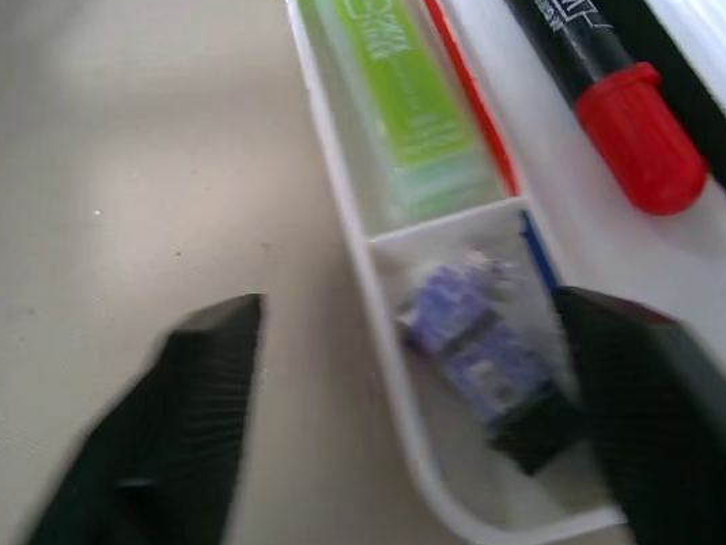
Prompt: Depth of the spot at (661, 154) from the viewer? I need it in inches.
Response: 4.6in

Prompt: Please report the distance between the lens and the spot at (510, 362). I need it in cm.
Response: 11.2cm

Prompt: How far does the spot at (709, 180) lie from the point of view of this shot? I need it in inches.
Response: 5.0in

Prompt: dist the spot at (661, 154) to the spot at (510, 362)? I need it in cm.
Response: 5.8cm

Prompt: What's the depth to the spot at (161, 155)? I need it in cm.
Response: 15.8cm

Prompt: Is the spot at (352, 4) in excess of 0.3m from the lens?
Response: No

